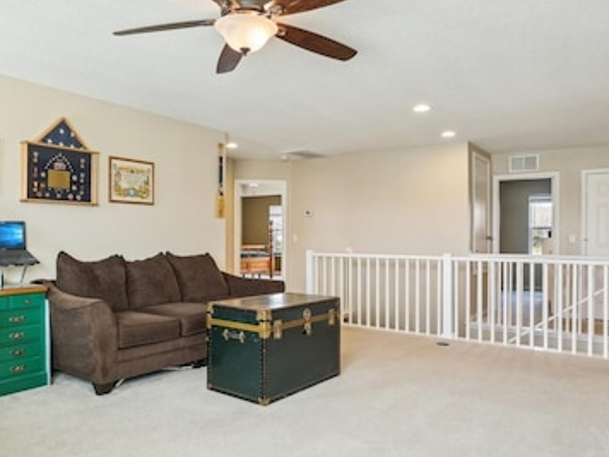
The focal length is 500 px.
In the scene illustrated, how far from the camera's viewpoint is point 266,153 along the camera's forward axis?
7.69 meters

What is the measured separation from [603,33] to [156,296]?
12.9 feet

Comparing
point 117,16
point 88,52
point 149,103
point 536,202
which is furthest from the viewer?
point 536,202

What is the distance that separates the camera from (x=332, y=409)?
10.5 feet

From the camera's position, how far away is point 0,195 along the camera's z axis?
3820 mm

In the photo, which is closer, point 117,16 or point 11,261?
point 117,16

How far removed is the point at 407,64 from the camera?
3835 millimetres

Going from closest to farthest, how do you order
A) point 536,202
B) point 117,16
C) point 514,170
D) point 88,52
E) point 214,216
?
point 117,16
point 88,52
point 214,216
point 514,170
point 536,202

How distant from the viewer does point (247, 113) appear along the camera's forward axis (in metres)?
5.20

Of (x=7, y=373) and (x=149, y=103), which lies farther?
(x=149, y=103)

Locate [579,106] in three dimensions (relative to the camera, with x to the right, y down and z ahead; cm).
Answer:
(261, -116, 512)

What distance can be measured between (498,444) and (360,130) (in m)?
4.13

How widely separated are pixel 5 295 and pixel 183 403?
1.50 m

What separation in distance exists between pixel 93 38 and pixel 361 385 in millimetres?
3073

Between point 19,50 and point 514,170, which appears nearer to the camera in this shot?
point 19,50

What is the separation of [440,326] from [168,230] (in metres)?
3.22

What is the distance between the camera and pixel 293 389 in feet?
11.5

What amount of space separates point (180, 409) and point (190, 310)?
1232mm

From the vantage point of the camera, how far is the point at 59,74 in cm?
384

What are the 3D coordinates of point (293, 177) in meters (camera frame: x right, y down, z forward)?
(-0.23, -0.85, 8.33)

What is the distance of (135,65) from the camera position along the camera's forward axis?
369 cm

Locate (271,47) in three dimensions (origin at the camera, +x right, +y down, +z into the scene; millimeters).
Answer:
(-248, -1249, 3470)

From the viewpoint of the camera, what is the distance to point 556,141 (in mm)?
6932
